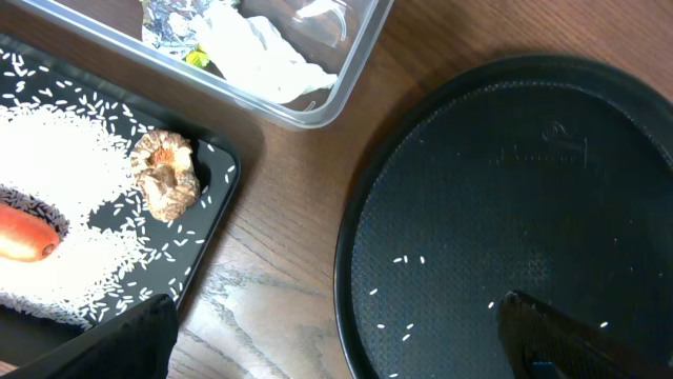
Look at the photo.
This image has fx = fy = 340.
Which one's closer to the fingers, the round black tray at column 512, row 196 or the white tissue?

The white tissue.

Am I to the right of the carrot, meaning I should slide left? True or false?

True.

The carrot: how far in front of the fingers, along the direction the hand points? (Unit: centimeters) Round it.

Around 12 centimetres.

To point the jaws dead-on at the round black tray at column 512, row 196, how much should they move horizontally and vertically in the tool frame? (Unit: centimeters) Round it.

15 centimetres to the right / 6 centimetres down.

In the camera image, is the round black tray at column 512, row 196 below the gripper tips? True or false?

False.

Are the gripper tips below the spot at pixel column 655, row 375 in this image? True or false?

False.

